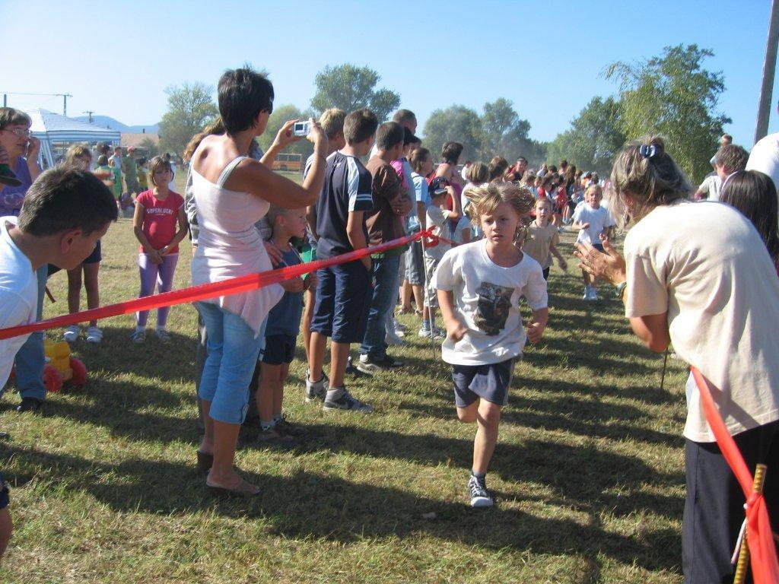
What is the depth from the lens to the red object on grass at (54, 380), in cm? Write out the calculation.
Opposite edges: (50, 364), (50, 392)
True span across the view ≈ 22.7 cm
Apparent span = 392 − 364 = 28 px
Focal length ≈ 680 px
Depth = focal length × true span ÷ apparent span = 680 × 22.7 ÷ 28 = 551.3 cm
